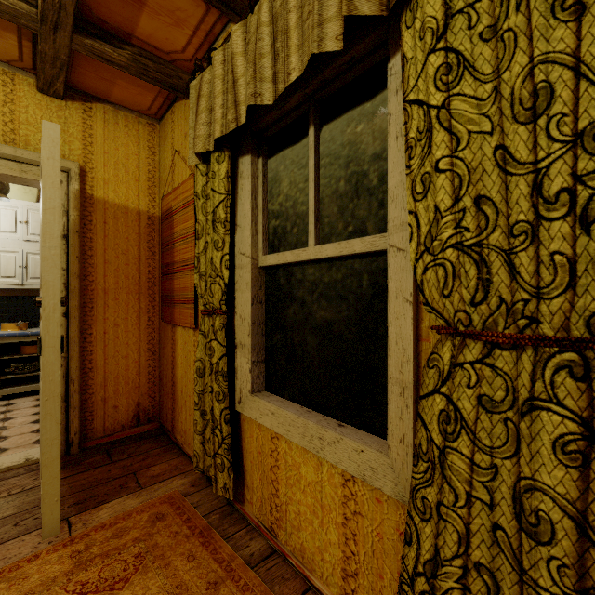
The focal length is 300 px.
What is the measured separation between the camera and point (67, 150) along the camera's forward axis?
2.38 metres

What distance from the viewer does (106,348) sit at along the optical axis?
2.55 metres

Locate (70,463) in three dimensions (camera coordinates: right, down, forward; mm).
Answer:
(-1698, 1240, 2223)

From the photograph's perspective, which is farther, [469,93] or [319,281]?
[319,281]

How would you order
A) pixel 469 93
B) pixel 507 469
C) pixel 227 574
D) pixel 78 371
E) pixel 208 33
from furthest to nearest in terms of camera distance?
pixel 78 371 → pixel 208 33 → pixel 227 574 → pixel 469 93 → pixel 507 469

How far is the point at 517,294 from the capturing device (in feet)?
2.15

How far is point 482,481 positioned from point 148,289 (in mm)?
2809

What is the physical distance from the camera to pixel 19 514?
170 centimetres

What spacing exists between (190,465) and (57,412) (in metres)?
1.04

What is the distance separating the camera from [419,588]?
80cm

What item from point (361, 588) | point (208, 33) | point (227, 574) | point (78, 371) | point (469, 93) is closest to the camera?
point (469, 93)

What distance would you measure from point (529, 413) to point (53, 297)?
1955mm

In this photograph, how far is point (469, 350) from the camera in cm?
72

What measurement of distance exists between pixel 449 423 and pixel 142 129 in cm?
327

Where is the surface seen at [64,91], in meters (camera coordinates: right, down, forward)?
(-1.77, -1.57, 2.27)

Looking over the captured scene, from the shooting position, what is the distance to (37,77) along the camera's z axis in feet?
6.97

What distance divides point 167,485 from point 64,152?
2.62 m

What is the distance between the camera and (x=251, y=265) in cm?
164

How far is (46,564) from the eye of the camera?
4.47ft

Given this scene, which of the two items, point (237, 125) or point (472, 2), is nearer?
point (472, 2)

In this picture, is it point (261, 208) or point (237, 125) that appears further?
point (261, 208)

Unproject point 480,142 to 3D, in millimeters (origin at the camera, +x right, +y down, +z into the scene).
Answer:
(429, -364, 699)

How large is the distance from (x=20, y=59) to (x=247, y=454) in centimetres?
309
